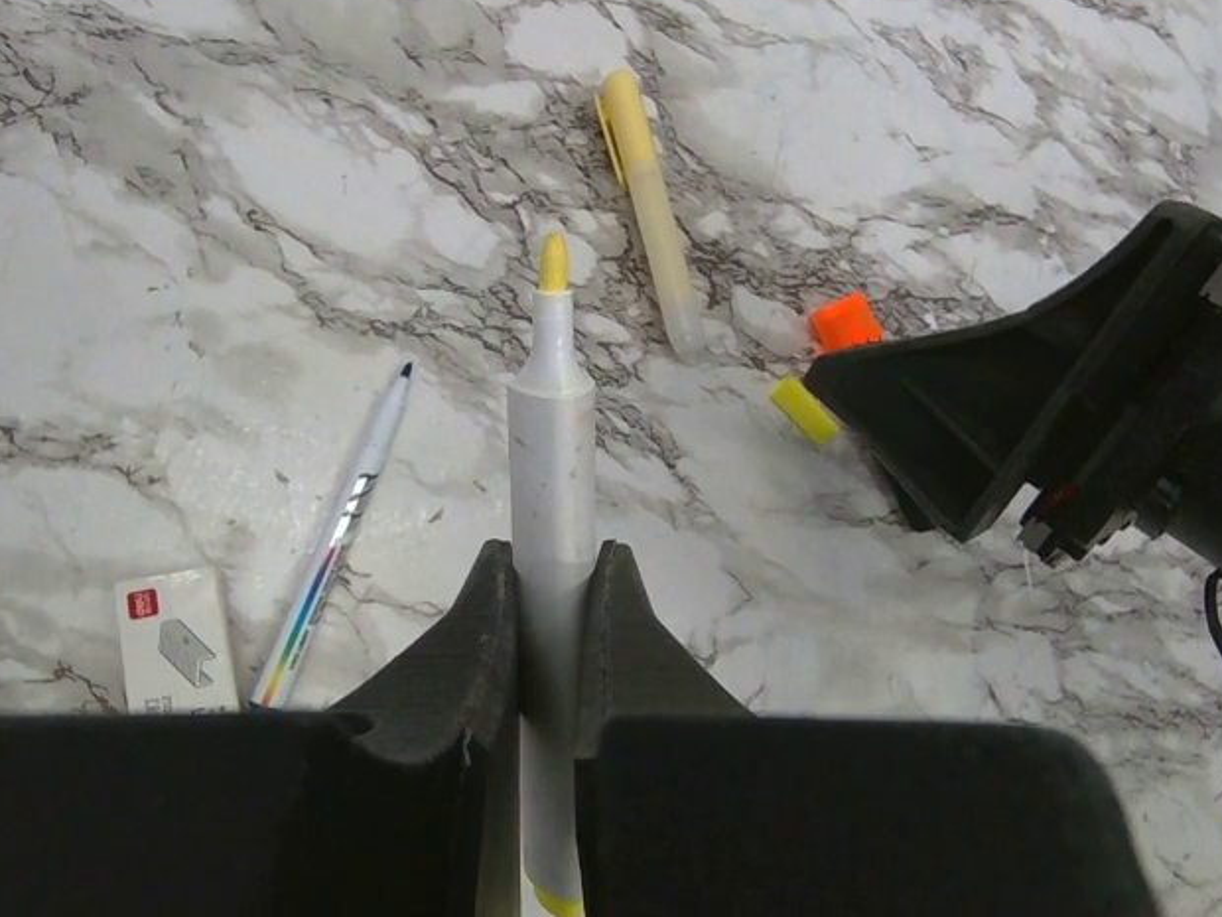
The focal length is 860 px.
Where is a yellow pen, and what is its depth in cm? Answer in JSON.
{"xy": [625, 127], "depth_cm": 34.1}
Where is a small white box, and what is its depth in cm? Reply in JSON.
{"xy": [172, 616], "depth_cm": 26.7}
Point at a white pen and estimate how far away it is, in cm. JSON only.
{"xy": [276, 679], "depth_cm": 27.8}
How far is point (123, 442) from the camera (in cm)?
28.6
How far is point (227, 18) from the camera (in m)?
0.323
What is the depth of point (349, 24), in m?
0.337
